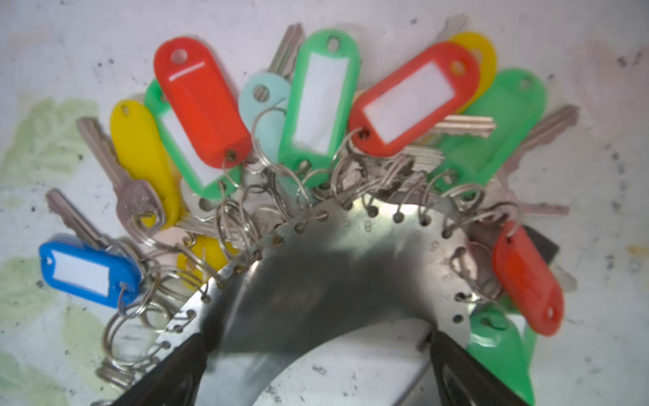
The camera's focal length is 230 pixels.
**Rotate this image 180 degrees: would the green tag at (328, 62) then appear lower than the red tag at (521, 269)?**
Yes.

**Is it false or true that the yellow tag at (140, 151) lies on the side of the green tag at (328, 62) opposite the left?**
False.

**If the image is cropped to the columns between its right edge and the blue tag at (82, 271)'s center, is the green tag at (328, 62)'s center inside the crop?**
Yes.

